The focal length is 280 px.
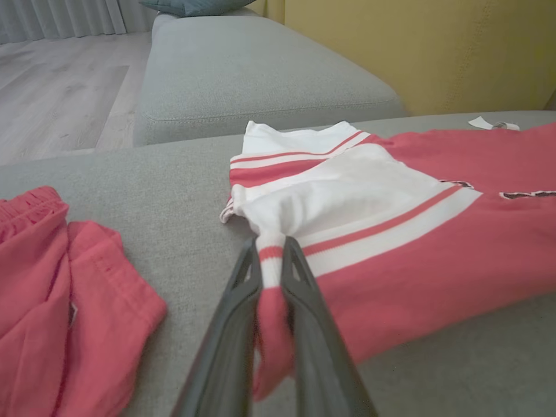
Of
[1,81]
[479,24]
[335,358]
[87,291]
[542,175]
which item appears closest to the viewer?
[335,358]

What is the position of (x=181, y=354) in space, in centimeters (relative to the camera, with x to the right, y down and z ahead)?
(-5.1, 7.7, 14.4)

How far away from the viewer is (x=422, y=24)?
22.76 inches

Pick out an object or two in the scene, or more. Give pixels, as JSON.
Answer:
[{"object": "teal pillow", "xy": [195, 6]}]

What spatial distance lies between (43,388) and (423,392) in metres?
0.174

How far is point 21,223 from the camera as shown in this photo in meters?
0.172

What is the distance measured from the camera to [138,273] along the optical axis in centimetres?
17.1

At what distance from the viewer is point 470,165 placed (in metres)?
0.274

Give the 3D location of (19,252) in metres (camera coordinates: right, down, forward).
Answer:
(-0.142, 0.024, 0.146)

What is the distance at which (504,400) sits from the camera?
0.438ft

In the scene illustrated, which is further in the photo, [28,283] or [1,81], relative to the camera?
[1,81]

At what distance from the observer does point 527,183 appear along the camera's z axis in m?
0.249

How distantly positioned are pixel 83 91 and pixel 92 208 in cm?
174.2

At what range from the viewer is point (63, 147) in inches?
41.86

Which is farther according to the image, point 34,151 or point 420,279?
point 34,151

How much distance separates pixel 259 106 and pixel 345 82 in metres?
0.199

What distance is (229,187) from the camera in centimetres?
25.5

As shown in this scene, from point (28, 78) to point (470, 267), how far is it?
2.496 m
